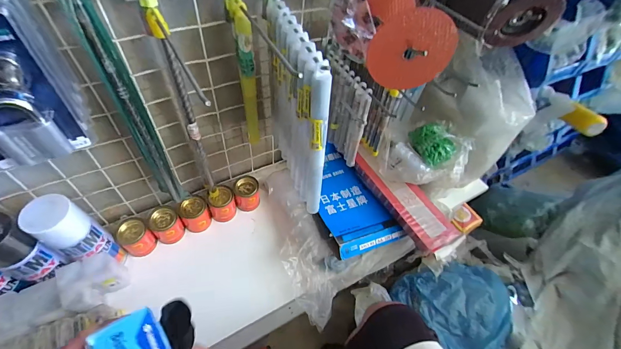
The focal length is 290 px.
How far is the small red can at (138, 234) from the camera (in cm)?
56.4
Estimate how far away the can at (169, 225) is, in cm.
58.4
